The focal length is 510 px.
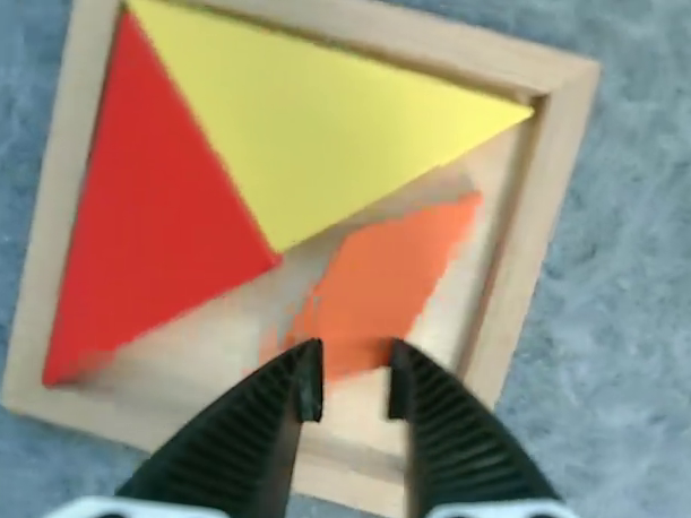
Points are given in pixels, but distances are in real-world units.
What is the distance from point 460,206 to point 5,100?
11.7 cm

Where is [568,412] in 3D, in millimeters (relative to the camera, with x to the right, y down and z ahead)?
(58, 40, 131)

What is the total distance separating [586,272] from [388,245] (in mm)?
51

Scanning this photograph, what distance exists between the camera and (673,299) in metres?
0.126

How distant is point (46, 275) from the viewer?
12.7 cm

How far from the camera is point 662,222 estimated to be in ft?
0.407

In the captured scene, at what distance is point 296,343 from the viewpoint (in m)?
0.131

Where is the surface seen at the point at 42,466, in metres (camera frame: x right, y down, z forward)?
(-0.082, 0.056, 0.141)

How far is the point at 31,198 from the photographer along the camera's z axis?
0.438ft

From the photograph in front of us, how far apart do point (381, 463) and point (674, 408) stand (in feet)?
0.253

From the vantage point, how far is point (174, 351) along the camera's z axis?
0.437 feet

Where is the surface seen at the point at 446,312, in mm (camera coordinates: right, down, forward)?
(25, 14, 128)

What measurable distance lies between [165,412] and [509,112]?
11.2 centimetres

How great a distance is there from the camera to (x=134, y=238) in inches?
4.86

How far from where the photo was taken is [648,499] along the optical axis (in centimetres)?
13.2

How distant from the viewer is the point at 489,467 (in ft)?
0.274

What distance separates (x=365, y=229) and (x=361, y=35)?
4.4cm

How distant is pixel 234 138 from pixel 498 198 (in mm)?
64
